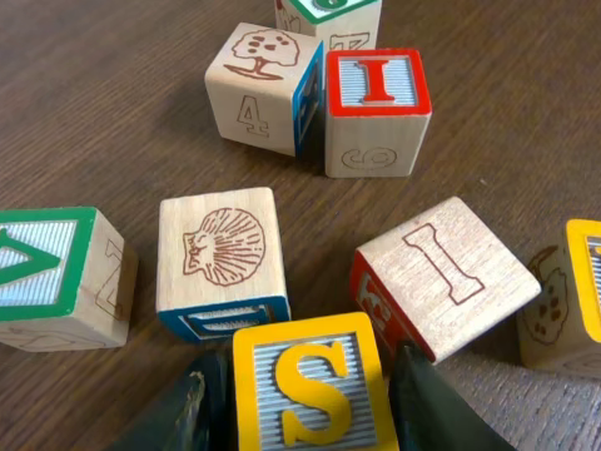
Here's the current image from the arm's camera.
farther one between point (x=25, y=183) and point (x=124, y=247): Point (x=25, y=183)
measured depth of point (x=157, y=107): 16.6 centimetres
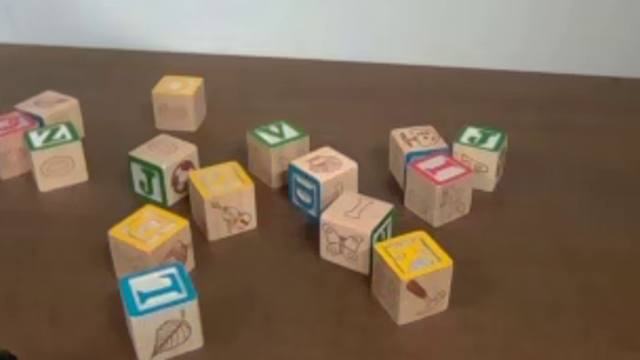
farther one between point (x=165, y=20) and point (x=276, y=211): Point (x=165, y=20)
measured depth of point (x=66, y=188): 44.6 centimetres
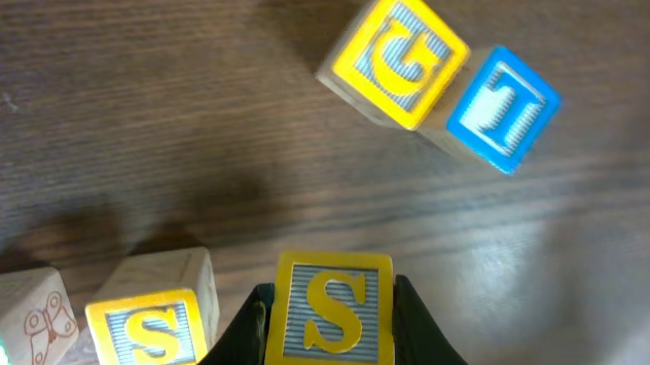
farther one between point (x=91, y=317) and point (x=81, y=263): Point (x=81, y=263)
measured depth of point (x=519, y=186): 14.8 centimetres
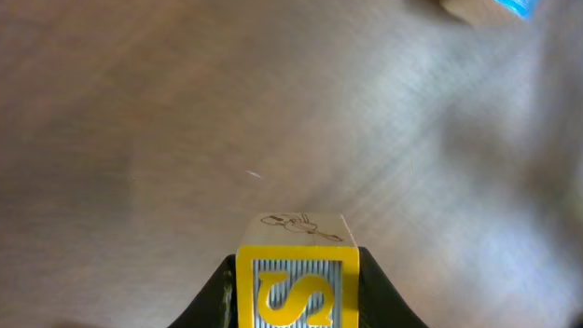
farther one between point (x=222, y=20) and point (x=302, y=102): Point (x=302, y=102)
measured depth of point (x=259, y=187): 16.8 centimetres
